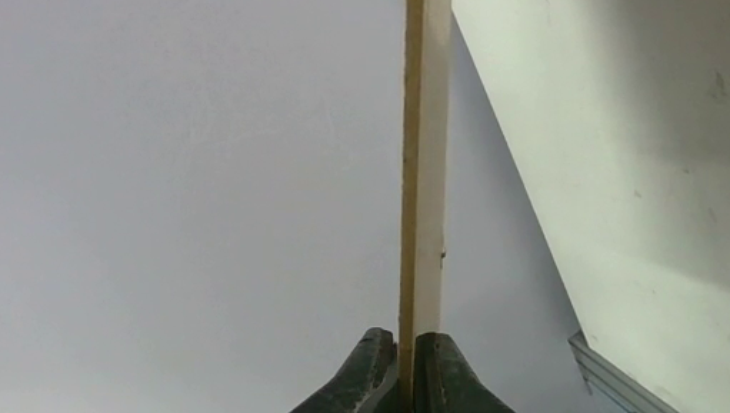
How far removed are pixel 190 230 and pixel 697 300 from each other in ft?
1.574

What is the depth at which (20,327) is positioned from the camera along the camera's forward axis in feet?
2.102

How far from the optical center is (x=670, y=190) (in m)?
0.398

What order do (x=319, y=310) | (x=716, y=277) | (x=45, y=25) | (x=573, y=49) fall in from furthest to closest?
(x=319, y=310), (x=45, y=25), (x=573, y=49), (x=716, y=277)

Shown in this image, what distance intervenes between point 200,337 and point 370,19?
380 millimetres

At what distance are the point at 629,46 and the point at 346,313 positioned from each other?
43.3 centimetres

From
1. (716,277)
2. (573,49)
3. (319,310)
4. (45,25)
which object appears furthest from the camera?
(319,310)

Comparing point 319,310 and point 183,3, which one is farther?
point 319,310

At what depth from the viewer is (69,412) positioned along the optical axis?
0.661m

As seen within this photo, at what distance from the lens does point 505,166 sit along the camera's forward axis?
2.298 ft

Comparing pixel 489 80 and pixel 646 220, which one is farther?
pixel 489 80

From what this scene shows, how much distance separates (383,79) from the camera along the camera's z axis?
2.188 feet

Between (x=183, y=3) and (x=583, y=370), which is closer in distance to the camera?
(x=183, y=3)

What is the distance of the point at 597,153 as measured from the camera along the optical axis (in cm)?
47.2

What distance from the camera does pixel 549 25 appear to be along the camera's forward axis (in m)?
0.455

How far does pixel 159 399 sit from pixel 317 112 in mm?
353

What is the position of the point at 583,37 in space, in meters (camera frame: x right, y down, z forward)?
(0.148, -0.113, 0.416)

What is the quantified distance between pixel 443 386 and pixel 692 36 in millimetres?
293

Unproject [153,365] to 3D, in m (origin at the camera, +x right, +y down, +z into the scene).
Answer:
(-0.224, 0.170, 0.669)

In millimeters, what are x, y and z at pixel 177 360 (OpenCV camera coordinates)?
(-200, 167, 673)

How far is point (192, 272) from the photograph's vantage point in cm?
66.2

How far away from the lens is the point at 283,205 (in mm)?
669

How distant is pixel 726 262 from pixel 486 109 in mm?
359
